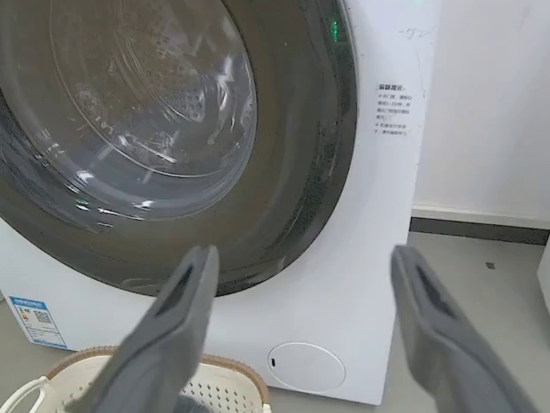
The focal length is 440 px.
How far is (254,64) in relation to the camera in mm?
388

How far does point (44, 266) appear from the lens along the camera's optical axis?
2.096 feet

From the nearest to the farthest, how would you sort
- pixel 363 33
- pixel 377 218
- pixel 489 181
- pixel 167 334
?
pixel 167 334 → pixel 363 33 → pixel 377 218 → pixel 489 181

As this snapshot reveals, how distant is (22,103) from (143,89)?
0.149 metres

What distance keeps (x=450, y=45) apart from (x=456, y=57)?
0.082ft

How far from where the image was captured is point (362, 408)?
65.2 centimetres

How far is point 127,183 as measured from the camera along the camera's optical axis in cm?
56.8

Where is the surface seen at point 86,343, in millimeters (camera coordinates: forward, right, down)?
(716, -309, 224)

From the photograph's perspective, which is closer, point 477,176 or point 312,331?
point 312,331

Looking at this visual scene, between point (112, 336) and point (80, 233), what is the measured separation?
21.8cm

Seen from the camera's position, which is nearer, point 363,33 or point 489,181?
point 363,33

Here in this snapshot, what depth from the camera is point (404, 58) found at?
370 millimetres

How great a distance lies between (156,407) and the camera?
0.235 ft

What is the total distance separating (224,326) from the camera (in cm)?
60.6

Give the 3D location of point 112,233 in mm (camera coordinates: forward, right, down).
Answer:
(535, -196, 33)

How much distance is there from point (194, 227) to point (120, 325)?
0.267 meters

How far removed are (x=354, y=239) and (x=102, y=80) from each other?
33.6 cm

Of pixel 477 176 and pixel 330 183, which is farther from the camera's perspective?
pixel 477 176

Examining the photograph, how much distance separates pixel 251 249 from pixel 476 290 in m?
0.596

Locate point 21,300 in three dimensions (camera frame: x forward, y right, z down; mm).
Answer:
(703, -404, 151)

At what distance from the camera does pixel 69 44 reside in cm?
49.4

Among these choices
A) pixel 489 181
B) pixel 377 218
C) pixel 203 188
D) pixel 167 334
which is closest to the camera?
pixel 167 334

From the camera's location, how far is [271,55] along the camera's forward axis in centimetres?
37.4
